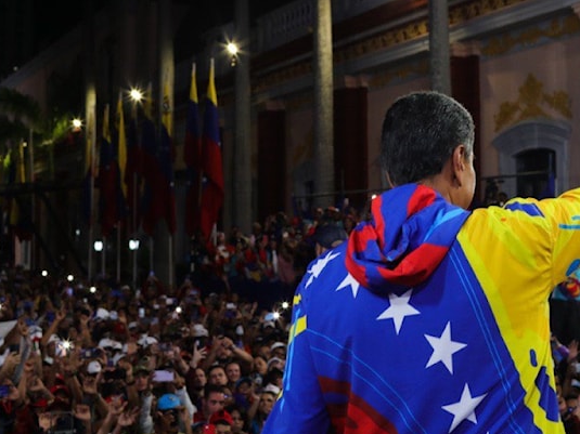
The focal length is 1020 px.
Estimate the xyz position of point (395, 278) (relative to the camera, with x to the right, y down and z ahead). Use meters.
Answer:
(0.24, 0.14, 2.34)

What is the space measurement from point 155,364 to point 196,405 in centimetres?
109

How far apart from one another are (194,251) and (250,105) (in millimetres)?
6521

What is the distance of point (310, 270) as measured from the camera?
8.53ft

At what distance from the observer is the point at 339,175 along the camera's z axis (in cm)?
2408

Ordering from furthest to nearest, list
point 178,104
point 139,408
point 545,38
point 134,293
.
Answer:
1. point 178,104
2. point 134,293
3. point 545,38
4. point 139,408

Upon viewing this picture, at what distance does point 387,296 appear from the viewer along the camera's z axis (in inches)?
94.6

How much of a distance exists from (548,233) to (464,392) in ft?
1.36

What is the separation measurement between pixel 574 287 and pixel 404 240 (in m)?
9.08

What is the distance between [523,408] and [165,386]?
7.90 meters

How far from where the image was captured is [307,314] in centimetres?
250

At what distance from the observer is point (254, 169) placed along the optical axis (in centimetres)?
2837

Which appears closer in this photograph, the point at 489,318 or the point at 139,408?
the point at 489,318

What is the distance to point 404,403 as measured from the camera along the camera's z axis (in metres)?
2.35

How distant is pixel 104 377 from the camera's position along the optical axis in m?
10.2

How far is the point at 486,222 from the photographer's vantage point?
2376 mm

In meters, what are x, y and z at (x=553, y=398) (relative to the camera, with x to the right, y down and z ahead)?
(0.62, 0.43, 2.41)

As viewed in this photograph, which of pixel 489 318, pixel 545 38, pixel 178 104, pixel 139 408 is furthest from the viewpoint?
pixel 178 104

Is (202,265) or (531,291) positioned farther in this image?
(202,265)

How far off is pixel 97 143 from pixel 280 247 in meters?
18.1

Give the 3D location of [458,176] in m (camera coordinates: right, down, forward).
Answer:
(0.41, -0.10, 2.51)

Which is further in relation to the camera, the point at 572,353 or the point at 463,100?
the point at 463,100

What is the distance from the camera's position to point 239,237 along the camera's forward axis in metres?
20.4
